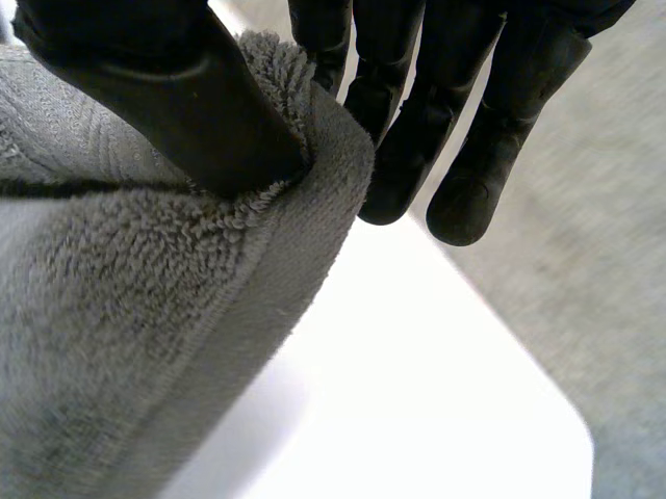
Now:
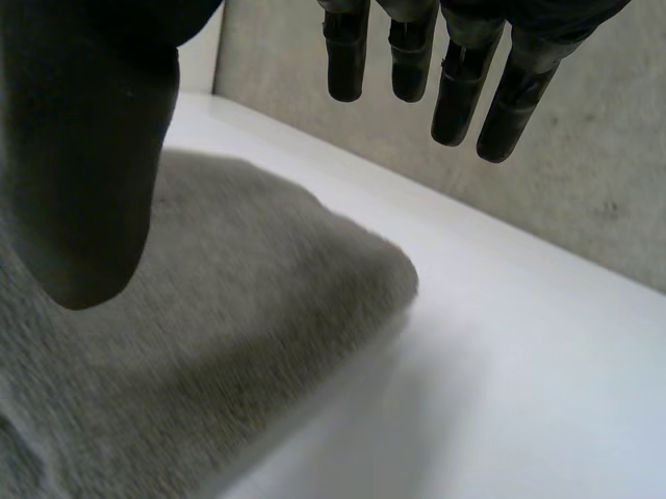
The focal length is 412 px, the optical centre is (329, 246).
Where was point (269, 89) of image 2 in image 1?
out of view
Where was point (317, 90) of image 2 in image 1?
out of view
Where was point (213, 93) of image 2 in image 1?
out of view
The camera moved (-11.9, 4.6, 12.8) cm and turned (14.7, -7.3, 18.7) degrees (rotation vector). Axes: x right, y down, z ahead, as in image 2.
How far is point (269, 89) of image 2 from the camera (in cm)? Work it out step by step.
Match in image 1: out of view, so can't triangulate
Depth ≈ 81.6 cm
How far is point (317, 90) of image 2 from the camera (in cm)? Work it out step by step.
Match in image 1: out of view, so can't triangulate
Depth ≈ 75.0 cm
